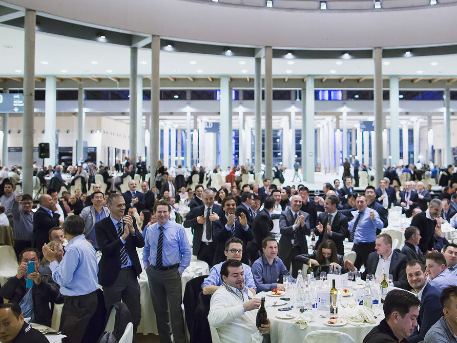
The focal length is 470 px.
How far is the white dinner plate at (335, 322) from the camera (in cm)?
396.9
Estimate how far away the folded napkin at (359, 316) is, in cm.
410.9
